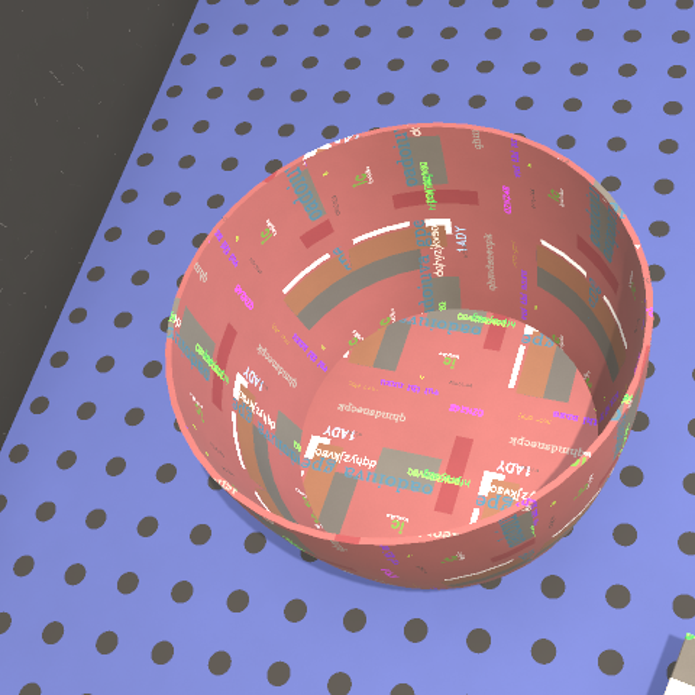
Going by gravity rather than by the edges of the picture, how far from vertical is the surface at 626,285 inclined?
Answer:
6°
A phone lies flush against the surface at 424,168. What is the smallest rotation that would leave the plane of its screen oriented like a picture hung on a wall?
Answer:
5°
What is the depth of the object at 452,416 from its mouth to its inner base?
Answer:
116 millimeters
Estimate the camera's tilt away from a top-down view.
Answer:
34°
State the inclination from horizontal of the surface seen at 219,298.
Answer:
85°
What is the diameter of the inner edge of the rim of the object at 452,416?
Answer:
186 millimeters
